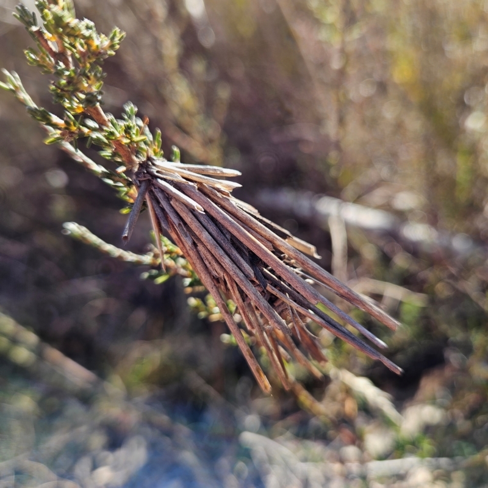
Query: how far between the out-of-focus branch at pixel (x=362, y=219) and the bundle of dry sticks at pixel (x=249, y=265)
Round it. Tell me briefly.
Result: Around 0.12 metres, point to point.
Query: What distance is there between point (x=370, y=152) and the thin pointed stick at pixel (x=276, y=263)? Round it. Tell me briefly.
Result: roughly 0.13 metres
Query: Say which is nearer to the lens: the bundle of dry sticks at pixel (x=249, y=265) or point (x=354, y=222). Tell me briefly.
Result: the bundle of dry sticks at pixel (x=249, y=265)
